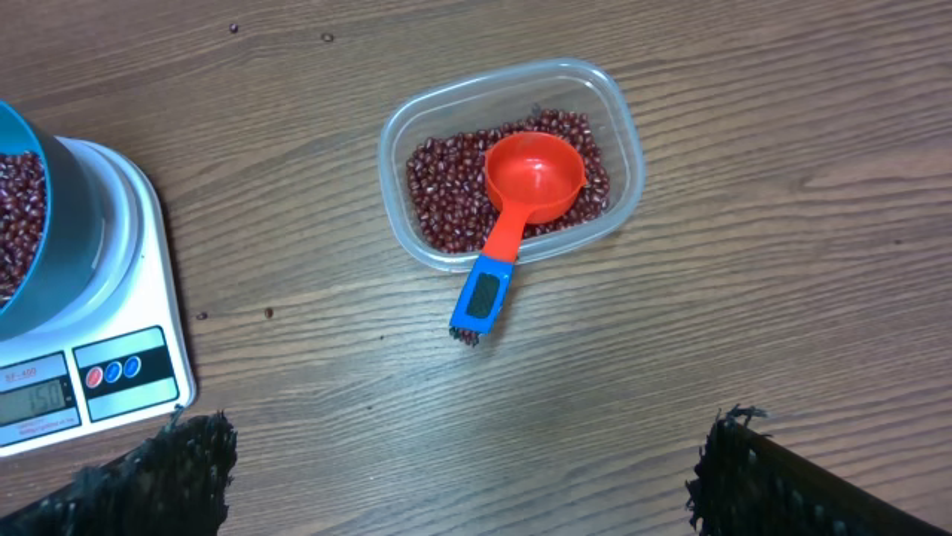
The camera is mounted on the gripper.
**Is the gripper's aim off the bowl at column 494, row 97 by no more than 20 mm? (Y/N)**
N

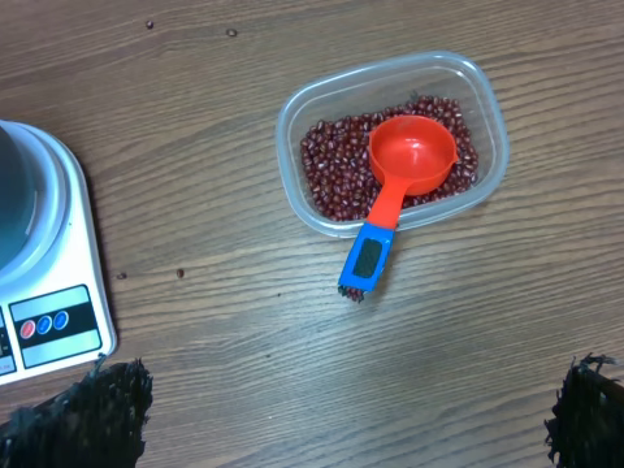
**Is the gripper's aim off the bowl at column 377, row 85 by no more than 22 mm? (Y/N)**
N

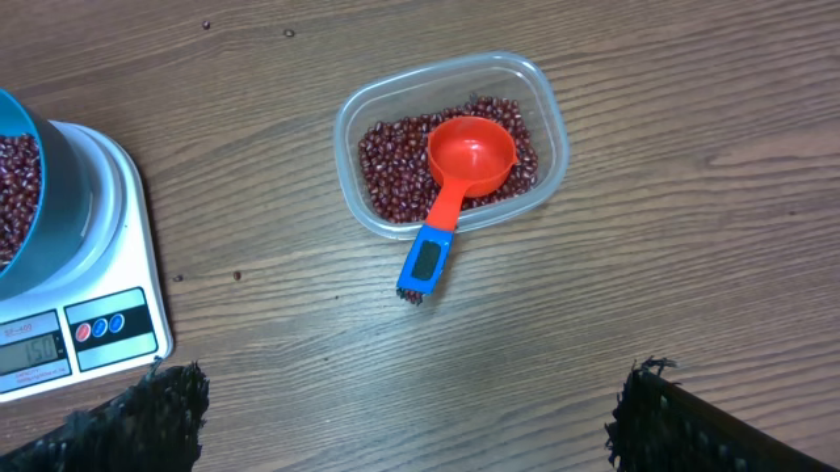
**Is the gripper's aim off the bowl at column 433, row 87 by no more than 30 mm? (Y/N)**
N

